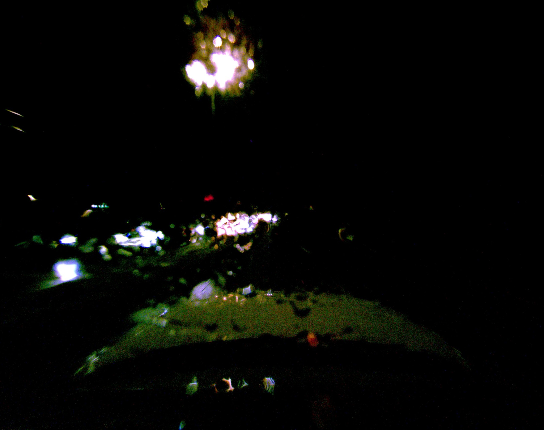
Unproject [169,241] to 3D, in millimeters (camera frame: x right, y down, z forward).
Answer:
(-5406, 1380, 10383)

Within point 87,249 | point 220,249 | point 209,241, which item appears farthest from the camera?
point 209,241

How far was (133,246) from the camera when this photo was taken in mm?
8951

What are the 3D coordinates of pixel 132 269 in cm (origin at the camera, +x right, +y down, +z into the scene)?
(-395, 153, 561)

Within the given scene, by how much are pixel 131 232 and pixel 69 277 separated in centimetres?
355

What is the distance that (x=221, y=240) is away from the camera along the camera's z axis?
41.5 ft

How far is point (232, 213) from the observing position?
10515 millimetres

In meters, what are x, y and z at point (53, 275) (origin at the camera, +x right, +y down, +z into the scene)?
(-6.25, 1.71, 5.71)

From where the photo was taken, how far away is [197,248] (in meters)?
9.66

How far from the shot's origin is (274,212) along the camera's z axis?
67.4 meters

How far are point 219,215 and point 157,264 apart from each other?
4.55m

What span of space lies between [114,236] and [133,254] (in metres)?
1.08

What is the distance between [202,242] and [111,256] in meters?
4.09

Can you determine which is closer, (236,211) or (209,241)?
(236,211)

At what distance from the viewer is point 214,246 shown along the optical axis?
9.99 m

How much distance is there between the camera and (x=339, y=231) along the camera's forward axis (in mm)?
16740

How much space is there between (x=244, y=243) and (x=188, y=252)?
4182 millimetres

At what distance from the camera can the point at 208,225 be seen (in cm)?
1632

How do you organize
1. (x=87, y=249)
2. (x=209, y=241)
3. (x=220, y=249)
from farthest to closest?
(x=209, y=241), (x=87, y=249), (x=220, y=249)

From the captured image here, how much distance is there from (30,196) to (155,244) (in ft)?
97.3

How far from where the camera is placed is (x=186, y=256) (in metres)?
7.33

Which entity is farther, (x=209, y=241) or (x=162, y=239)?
(x=209, y=241)
